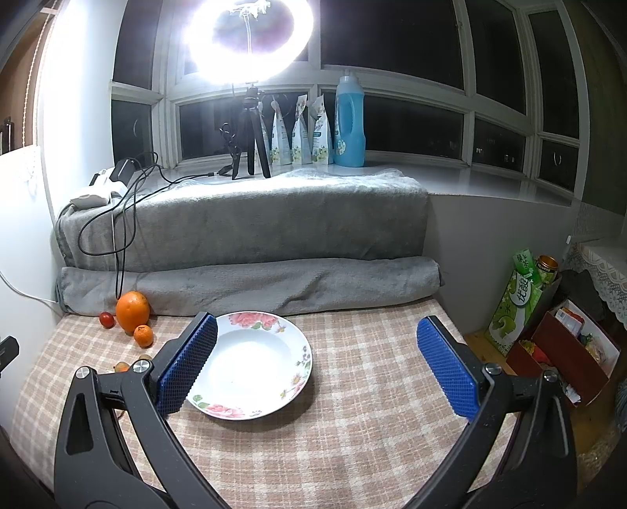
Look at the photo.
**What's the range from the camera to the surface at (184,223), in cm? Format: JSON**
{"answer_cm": 36.5}

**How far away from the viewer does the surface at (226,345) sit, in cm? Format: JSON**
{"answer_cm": 31.8}

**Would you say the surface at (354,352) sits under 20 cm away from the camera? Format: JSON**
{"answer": false}

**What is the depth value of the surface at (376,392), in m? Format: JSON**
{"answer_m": 0.257}

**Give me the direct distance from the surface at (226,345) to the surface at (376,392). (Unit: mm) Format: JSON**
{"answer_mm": 219}

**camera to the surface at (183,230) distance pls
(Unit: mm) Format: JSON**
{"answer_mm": 369}

